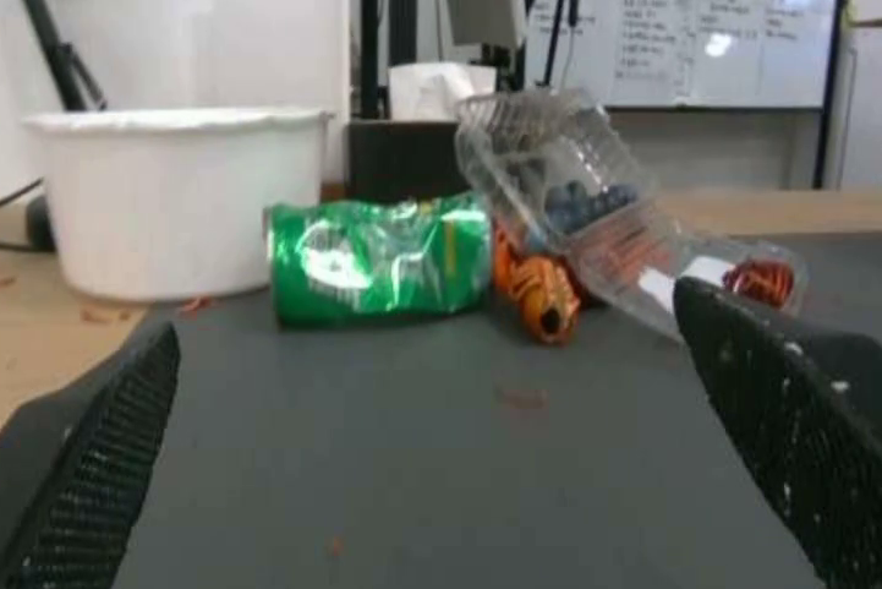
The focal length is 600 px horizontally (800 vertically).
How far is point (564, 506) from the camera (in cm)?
20.8
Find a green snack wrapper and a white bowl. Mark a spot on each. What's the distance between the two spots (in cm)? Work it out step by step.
Green snack wrapper: at (373, 258), depth ≈ 34.9 cm
White bowl: at (177, 194), depth ≈ 36.9 cm
Offset across the image ≈ 12.5 cm
Depth offset = 36.9 - 34.9 = 2.0 cm
Distance = √(offset across the image² + depth offset²) = √(12.5² + 2.0²) = 12.7 cm
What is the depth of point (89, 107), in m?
0.592
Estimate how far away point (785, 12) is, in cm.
257.3
